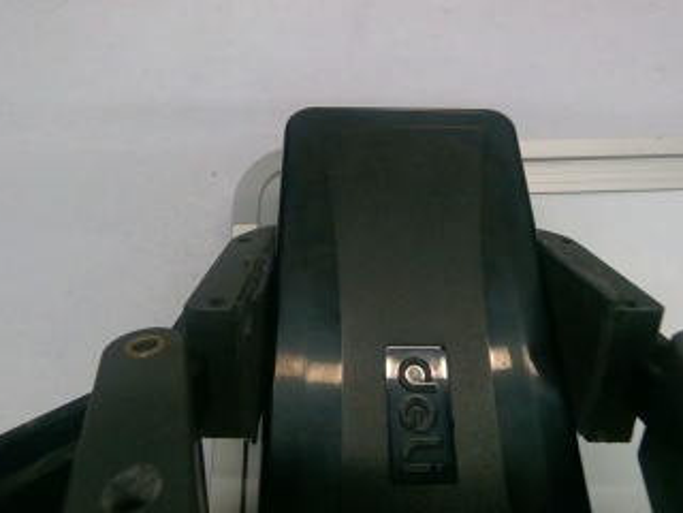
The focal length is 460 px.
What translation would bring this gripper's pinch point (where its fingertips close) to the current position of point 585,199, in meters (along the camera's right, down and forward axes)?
(0.053, -0.017, 0.011)

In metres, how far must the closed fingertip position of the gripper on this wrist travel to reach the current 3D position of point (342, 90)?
0.074

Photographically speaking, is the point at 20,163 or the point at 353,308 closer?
the point at 353,308

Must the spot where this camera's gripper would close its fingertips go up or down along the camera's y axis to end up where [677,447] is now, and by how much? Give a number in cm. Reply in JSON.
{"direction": "down", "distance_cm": 2.2}

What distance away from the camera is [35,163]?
145 millimetres

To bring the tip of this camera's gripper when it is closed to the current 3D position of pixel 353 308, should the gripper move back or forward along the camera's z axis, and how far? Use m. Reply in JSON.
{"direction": "back", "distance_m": 0.035}

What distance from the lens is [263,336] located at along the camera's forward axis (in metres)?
0.077

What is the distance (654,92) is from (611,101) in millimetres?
16

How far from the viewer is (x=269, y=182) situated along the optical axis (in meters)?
0.124

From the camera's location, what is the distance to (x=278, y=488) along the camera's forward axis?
0.213 feet

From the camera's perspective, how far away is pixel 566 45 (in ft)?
0.537

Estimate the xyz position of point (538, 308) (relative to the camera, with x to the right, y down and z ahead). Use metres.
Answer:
(0.033, 0.009, 0.077)

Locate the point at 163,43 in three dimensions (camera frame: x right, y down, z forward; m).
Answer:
(-0.064, -0.077, 0.168)

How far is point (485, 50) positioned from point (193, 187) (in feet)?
0.367

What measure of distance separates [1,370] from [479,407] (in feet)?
0.379

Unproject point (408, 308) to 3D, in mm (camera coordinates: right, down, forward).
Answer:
(11, 9, 76)

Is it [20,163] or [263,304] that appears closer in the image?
[263,304]

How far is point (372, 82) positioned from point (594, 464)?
12.7 cm

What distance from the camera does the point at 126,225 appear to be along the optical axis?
13.4 cm

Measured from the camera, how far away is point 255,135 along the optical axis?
14.8 cm

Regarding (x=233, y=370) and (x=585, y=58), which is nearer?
(x=233, y=370)

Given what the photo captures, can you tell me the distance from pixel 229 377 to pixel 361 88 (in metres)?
0.118

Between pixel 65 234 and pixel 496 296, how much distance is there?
120mm

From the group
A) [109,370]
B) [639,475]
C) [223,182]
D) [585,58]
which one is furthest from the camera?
[585,58]

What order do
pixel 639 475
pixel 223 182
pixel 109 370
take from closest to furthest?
pixel 109 370 < pixel 639 475 < pixel 223 182

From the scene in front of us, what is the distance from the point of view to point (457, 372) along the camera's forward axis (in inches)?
2.79

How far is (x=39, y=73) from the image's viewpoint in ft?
0.533
